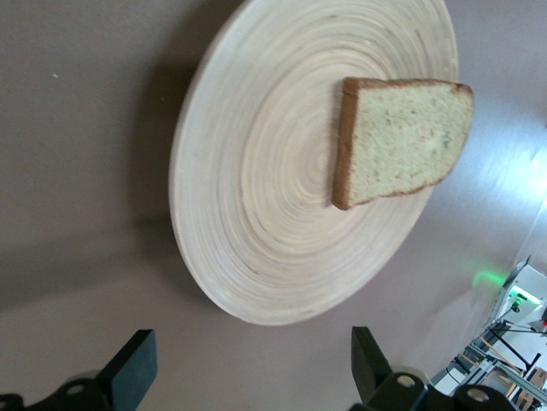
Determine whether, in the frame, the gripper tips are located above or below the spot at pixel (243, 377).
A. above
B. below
A
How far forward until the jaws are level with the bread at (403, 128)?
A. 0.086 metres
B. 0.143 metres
B
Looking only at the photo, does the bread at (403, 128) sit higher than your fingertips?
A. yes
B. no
A
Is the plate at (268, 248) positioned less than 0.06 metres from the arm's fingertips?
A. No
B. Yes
A
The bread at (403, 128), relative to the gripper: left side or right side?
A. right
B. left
A
